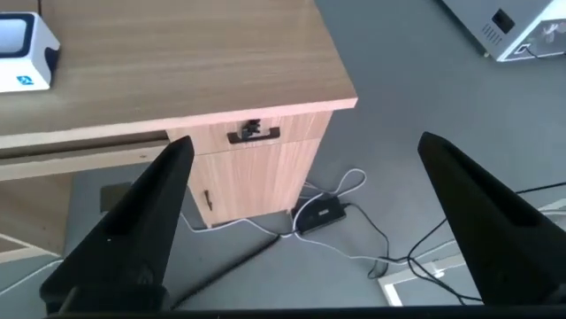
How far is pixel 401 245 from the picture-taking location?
3.904 ft

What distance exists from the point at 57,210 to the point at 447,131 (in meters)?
1.724

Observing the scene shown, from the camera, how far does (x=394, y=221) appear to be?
4.048 ft

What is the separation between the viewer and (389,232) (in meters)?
1.207

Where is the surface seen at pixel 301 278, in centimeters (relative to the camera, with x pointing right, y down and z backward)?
(7.5, 45.3, -108.4)

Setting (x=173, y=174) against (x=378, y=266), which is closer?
(x=173, y=174)

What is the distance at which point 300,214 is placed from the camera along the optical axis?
1.169 metres

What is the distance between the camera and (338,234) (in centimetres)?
117.6

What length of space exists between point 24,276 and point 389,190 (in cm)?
133.8

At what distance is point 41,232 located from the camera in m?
0.890

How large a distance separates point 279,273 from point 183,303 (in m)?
0.353

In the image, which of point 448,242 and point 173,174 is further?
point 448,242

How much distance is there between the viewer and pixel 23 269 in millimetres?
855

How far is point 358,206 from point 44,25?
1.137 m

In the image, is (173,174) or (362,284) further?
(362,284)

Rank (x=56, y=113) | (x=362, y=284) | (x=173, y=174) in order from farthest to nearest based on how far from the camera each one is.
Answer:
(x=362, y=284) → (x=56, y=113) → (x=173, y=174)

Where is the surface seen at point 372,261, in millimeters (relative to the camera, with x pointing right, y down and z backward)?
(366, 413, -1148)

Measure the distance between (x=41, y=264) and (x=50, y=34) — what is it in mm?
746

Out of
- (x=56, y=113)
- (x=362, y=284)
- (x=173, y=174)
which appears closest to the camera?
(x=173, y=174)

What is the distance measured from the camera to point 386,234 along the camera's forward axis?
120.4 centimetres

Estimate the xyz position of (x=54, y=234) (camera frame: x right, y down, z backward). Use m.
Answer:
(-0.711, 0.239, -0.898)

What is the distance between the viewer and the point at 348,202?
4.074 ft

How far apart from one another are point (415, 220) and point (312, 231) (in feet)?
1.519
